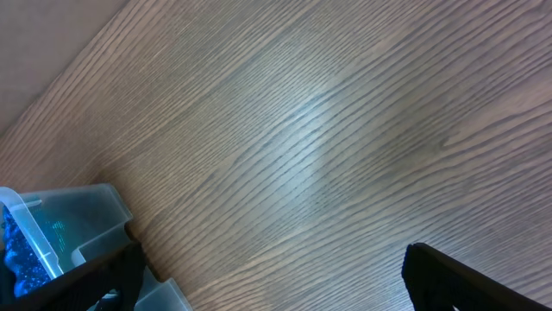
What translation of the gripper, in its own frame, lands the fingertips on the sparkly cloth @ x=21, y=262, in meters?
0.276 to the left; 0.162 down; 0.153 forward
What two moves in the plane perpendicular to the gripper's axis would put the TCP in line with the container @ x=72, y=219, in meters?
0.242 to the left; 0.137 down
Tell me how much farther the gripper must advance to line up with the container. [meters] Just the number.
0.195
